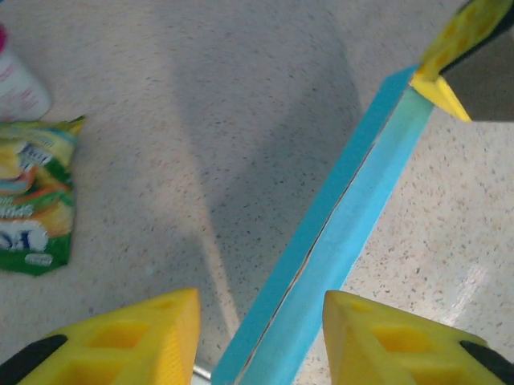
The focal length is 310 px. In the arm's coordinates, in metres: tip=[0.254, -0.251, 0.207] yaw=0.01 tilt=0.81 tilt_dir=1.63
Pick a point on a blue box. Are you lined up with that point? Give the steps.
Blue box: at (344, 216)
Going straight down, the gripper lands at: (268, 303)
Offset right in the picture ~ 0.041 m
Offset up in the picture ~ 0.045 m
Picture right, in the arm's axes = (cos(yaw), sin(yaw)) = (cos(0.01), sin(0.01)) = (1.000, 0.010)
Picture up, in the arm's axes = (-sin(yaw), cos(yaw)) = (-0.010, 1.000)
Move = offset right * picture right + offset up * picture up = 0.041 * (1.000, 0.010) + 0.045 * (-0.010, 1.000) = (0.041, 0.045) m
New position = tip + move = (0.254, -0.251) + (0.041, 0.045) = (0.295, -0.206) m
Distance to move = sqrt(0.041**2 + 0.045**2) = 0.061 m
Lined up (within 0.02 m)? 0.061 >= 0.02, so no
